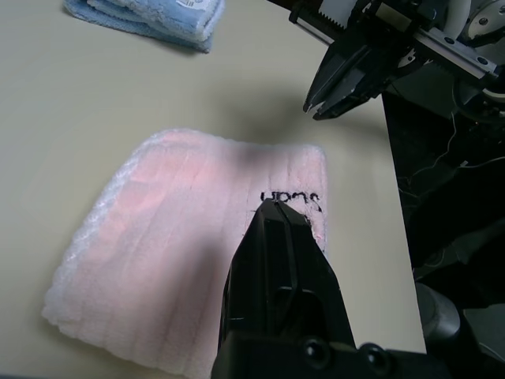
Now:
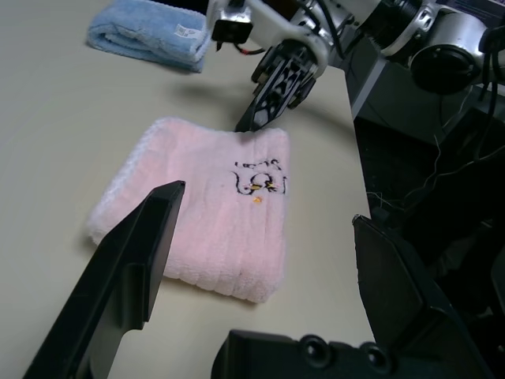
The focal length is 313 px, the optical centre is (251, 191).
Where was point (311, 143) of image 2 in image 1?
[339, 150]
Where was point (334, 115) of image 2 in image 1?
[364, 110]
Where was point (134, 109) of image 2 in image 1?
[125, 107]
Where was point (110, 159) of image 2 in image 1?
[93, 183]
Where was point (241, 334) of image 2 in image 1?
on the gripper
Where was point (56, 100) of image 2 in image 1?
[22, 96]
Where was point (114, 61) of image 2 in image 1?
[100, 37]
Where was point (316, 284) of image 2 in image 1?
hidden
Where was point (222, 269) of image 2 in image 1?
hidden
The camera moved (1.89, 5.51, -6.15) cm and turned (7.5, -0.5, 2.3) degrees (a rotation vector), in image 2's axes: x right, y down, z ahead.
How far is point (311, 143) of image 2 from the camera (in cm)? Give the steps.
In image 1: (339, 150)
Lens distortion: small
With the camera's turn undone = (339, 150) rotated by (-7.5, 0.5, -2.3) degrees = (340, 188)
Disparity in y = 188 - 143 = 45 px
Pixels from centre = 188 - 191 = -3 px
Depth = (focal length * move down - pixels from centre * move ahead) / disparity = (313 * 5.51 - (-3) * (-6.15)) / 45 = (1724.63 - 18.45) / 45 = 1706.18 / 45 = 37.9 cm
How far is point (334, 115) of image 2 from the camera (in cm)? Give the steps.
In image 1: (364, 110)
Lens distortion: small
With the camera's turn undone = (364, 110) rotated by (-7.5, 0.5, -2.3) degrees = (362, 148)
Disparity in y = 148 - 115 = 33 px
Pixels from centre = 148 - 191 = -43 px
Depth = (focal length * move down - pixels from centre * move ahead) / disparity = (313 * 5.51 - (-43) * (-6.15)) / 33 = (1724.63 - 264.45) / 33 = 1460.18 / 33 = 44.2 cm
